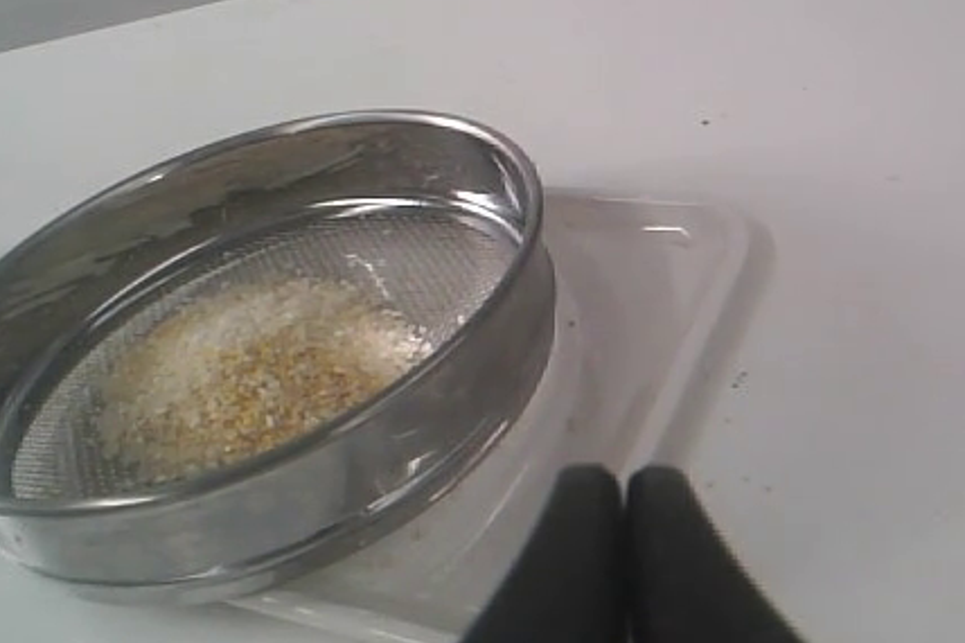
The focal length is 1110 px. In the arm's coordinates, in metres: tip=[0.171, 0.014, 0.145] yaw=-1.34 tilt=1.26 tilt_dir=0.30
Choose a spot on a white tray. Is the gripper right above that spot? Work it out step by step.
White tray: pixel (673, 274)
Where the gripper would land: below the image
Gap right in the image ~ -0.004 m
Gap up in the image ~ 0.245 m
Image right, in the arm's axes = (cos(yaw), sin(yaw)) = (cos(-1.34), sin(-1.34)) = (0.229, -0.973)
Image up, in the arm's axes = (-sin(yaw), cos(yaw)) = (0.973, 0.229)
Move = gap right * image right + gap up * image up = -0.004 * (0.229, -0.973) + 0.245 * (0.973, 0.229) = (0.237, 0.060) m
New position = tip + move = (0.171, 0.014) + (0.237, 0.060) = (0.408, 0.074) m
Length of the move = sqrt(0.237**2 + 0.060**2) = 0.244 m
Lined up (within 0.02 m)? 0.244 >= 0.02, so no
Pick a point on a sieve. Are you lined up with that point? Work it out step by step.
Sieve: pixel (334, 465)
Where the gripper would land: below the image
Gap right in the image ~ -0.100 m
Gap up in the image ~ 0.134 m
Image right, in the arm's axes = (cos(yaw), sin(yaw)) = (cos(-1.34), sin(-1.34)) = (0.229, -0.973)
Image up, in the arm's axes = (-sin(yaw), cos(yaw)) = (0.973, 0.229)
Move = gap right * image right + gap up * image up = -0.100 * (0.229, -0.973) + 0.134 * (0.973, 0.229) = (0.107, 0.128) m
New position = tip + move = (0.171, 0.014) + (0.107, 0.128) = (0.278, 0.142) m
Length of the move = sqrt(0.107**2 + 0.128**2) = 0.167 m
Lined up (within 0.02 m)? 0.167 >= 0.02, so no
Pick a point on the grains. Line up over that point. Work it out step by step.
Grains: pixel (246, 373)
Where the gripper would land: below the image
Gap right in the image ~ -0.150 m
Gap up in the image ~ 0.198 m
Image right, in the arm's axes = (cos(yaw), sin(yaw)) = (cos(-1.34), sin(-1.34)) = (0.229, -0.973)
Image up, in the arm's axes = (-sin(yaw), cos(yaw)) = (0.973, 0.229)
Move = gap right * image right + gap up * image up = -0.150 * (0.229, -0.973) + 0.198 * (0.973, 0.229) = (0.158, 0.191) m
New position = tip + move = (0.171, 0.014) + (0.158, 0.191) = (0.329, 0.205) m
Length of the move = sqrt(0.158**2 + 0.191**2) = 0.248 m
Lined up before the move (within 0.02 m)? 0.248 >= 0.02, so no
